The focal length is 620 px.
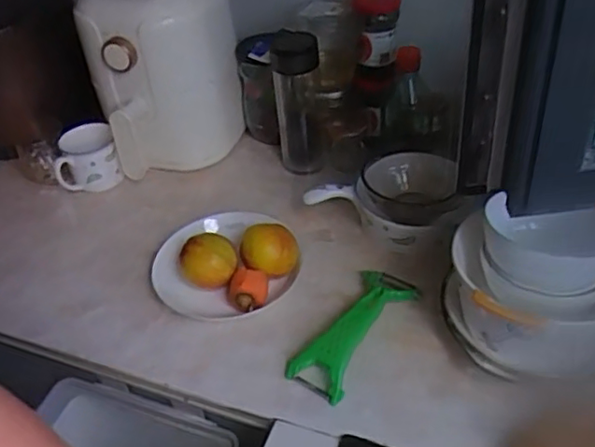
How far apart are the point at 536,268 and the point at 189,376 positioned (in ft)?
1.202

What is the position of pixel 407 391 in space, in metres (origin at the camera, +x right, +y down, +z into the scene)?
(0.110, 0.167, 0.614)

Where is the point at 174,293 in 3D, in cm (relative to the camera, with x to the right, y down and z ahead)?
(-14.2, 8.0, 71.5)

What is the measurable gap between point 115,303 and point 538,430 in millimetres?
481

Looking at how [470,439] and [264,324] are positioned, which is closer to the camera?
[470,439]

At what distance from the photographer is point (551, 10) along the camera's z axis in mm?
387

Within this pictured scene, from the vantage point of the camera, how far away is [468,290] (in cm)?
57.9

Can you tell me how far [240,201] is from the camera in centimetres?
86.7

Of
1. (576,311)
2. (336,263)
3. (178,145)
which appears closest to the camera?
(576,311)

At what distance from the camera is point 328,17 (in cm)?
83.3

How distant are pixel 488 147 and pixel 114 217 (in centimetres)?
57.9

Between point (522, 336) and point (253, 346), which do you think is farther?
point (253, 346)

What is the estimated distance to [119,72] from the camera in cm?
81.4

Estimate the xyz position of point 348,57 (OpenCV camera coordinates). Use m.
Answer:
(0.074, -0.239, 0.882)

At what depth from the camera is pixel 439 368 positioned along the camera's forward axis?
2.076ft

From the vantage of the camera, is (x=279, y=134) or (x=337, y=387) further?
(x=279, y=134)

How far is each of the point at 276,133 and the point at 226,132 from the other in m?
0.091

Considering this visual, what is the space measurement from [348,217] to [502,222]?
244 mm

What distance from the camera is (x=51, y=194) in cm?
92.5

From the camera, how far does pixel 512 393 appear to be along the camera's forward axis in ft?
1.972

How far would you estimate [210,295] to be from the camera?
715 mm

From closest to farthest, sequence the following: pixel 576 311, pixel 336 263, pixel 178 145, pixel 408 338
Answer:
pixel 576 311 < pixel 408 338 < pixel 336 263 < pixel 178 145

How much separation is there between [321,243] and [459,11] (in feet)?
1.487
